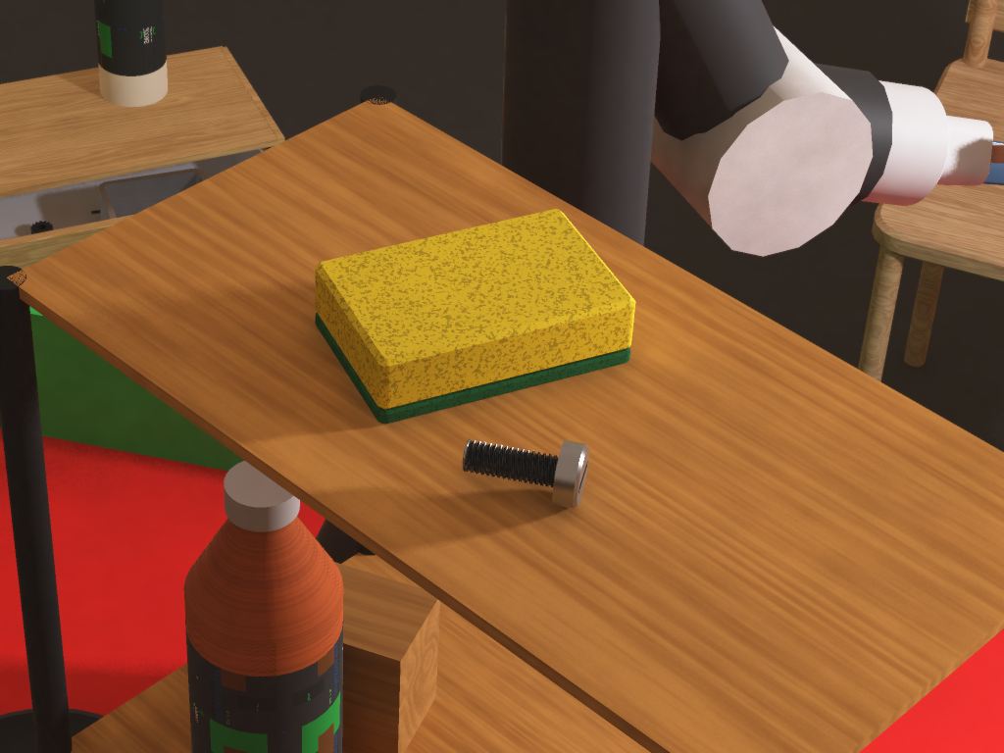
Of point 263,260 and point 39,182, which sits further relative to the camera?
point 39,182

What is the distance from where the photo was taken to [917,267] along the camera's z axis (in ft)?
10.79

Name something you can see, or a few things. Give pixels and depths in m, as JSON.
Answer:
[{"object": "bottle", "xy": [264, 628], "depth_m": 0.940}, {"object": "sponge", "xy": [472, 315], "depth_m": 0.849}]

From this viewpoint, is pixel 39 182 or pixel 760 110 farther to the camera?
pixel 39 182

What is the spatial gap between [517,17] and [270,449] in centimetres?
32.4

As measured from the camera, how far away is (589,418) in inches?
33.57

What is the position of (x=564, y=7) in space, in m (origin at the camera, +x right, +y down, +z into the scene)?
(0.028, -0.166, 1.054)

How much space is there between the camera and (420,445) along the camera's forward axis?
0.84 metres

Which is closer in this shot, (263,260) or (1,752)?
(263,260)

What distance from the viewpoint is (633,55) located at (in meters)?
1.08

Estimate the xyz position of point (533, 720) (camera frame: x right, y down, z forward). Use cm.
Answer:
(1.5, 16.1, 109.5)

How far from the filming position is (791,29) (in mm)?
3791

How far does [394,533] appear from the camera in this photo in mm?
799

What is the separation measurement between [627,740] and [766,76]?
1.076ft

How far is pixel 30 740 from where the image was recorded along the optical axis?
1393 mm

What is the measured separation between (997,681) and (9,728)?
0.62 meters

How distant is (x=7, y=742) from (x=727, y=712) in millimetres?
750

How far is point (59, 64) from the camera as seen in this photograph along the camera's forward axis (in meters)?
3.60
